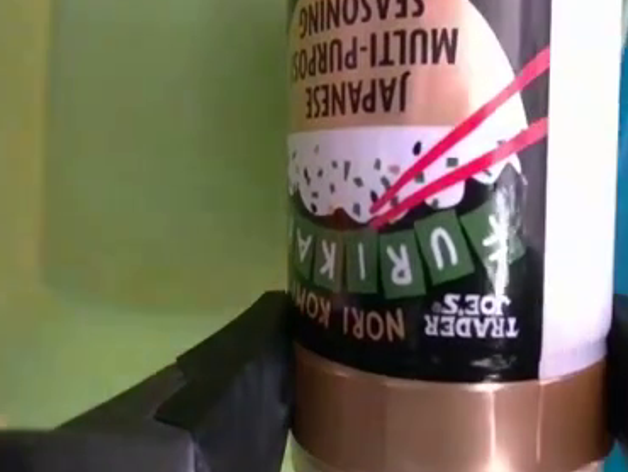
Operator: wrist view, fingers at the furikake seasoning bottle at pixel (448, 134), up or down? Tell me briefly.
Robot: Up, in the image.
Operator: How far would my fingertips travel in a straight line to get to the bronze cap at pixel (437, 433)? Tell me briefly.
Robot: 3.3 cm away.
